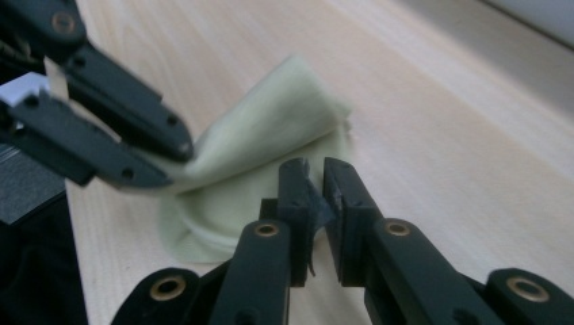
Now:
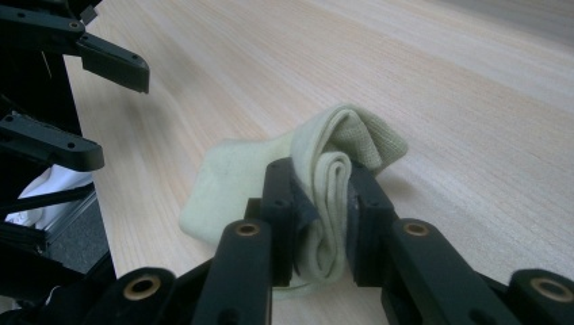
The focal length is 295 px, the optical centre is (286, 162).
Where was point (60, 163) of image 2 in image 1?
moved
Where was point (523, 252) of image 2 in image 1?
[469, 253]
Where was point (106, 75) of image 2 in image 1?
moved
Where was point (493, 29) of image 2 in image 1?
[477, 62]
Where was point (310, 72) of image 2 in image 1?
[309, 62]
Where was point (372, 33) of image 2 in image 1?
[374, 39]
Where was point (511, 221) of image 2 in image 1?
[464, 227]
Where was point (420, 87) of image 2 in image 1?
[408, 98]
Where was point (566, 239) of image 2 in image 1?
[503, 246]
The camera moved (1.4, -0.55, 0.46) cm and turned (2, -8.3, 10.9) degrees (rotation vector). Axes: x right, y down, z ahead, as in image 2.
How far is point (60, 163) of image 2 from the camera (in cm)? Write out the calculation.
Same point in image 1: it moved, so can't triangulate
Depth by eye ≈ 15.1 cm
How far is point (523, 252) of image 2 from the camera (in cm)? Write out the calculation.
Same point in image 1: (469, 253)
Lens distortion: small
Corrected for the turn = (469, 253) rotated by (-2, 8.3, -10.9) degrees = (554, 230)
Shift in x = 554 - 523 = 31 px
Pixels from centre = 554 - 286 = 268 px
Depth = (focal length × move right - pixels from centre × move ahead) / shift = (295 × 1.4 - 268 × 0.46) / 31 = (413 - 123.28) / 31 = 289.72 / 31 = 9.3 cm
